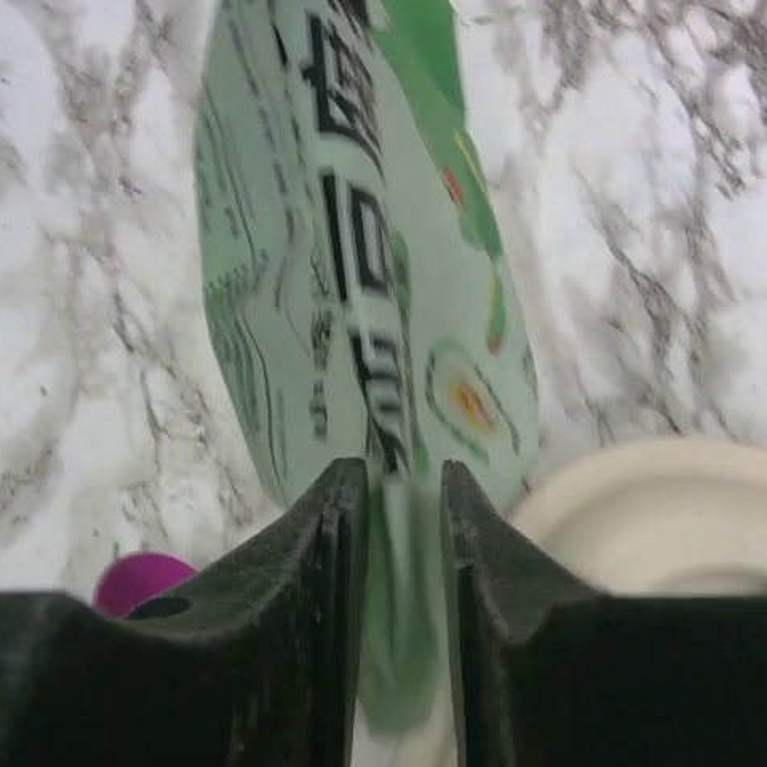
- Which side of the photo is the magenta scoop at (x=143, y=574) on, right or left?
- Left.
- Of the two sideways gaps around the magenta scoop at (x=143, y=574), is the gap to the left border the smaller one?
- Yes.
